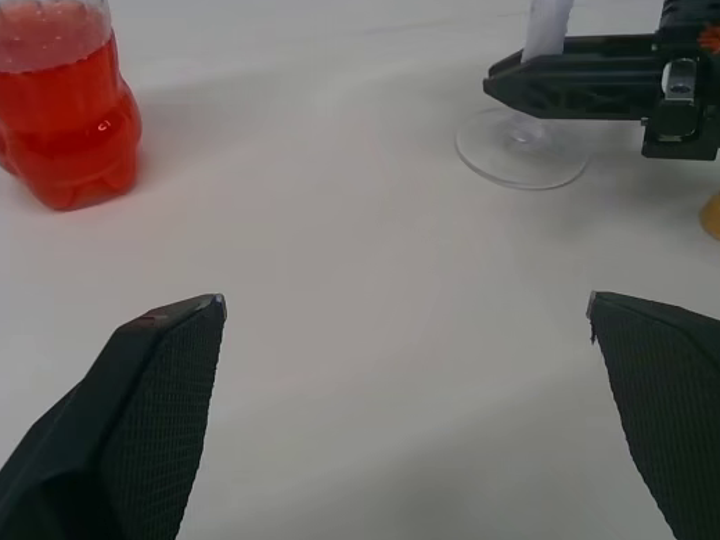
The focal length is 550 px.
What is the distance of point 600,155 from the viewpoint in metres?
0.293

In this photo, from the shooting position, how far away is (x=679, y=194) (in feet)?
0.901

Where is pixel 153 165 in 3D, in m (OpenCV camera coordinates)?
(-0.099, -0.050, 0.261)

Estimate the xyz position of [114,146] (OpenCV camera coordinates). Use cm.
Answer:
(-10.6, -5.3, 23.4)

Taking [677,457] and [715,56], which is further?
[715,56]

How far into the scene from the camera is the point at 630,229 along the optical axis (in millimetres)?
256

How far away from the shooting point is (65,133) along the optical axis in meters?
0.221

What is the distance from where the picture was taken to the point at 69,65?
0.678 ft

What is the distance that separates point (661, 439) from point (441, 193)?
0.199m

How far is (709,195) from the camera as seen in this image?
0.908 ft

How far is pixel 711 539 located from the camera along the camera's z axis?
69 millimetres

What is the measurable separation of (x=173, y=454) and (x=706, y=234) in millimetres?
266

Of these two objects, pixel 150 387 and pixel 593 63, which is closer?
pixel 150 387

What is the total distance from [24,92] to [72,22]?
3.2 centimetres

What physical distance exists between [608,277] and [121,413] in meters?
0.223

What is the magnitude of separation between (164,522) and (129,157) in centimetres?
20.5

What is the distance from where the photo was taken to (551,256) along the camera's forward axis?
0.803 feet

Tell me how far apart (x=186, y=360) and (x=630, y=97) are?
0.213 meters

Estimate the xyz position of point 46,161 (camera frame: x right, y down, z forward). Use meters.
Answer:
(-0.128, -0.045, 0.222)

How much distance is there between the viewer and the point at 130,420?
65mm

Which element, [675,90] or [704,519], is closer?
[704,519]
